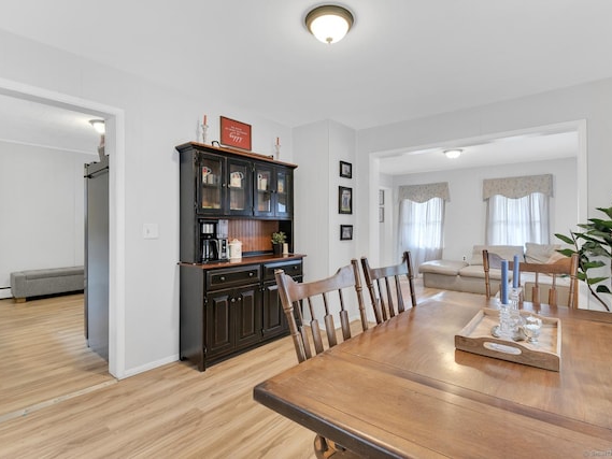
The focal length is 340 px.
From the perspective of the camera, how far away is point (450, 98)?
3184mm

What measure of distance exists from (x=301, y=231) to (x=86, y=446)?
274 cm

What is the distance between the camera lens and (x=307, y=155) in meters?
4.06

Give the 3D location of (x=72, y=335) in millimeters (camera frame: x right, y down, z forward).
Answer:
(-2522, 1151, 3718)

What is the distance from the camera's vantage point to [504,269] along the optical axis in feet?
3.97

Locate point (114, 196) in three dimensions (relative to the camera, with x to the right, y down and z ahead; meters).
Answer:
(-1.51, -0.26, 2.70)

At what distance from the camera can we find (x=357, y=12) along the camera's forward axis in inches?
76.5

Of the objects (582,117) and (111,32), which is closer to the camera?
(111,32)

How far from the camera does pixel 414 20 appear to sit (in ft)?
6.59

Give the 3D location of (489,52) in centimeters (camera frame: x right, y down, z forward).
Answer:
(131, -126, 235)

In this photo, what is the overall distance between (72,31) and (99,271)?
6.21ft

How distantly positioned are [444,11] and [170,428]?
2937 mm

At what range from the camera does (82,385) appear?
260 cm

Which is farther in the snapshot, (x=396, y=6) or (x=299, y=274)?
(x=299, y=274)

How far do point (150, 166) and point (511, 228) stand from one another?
658 cm

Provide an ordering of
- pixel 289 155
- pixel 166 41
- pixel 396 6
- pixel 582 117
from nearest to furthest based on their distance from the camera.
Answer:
1. pixel 396 6
2. pixel 166 41
3. pixel 582 117
4. pixel 289 155

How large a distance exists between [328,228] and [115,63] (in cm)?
245

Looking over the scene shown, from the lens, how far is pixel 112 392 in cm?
248

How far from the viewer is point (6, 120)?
14.3 feet

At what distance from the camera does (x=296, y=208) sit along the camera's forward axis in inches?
163

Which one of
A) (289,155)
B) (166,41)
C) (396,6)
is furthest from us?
(289,155)

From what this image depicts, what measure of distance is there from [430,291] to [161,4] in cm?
574

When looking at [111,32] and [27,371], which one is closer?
[111,32]
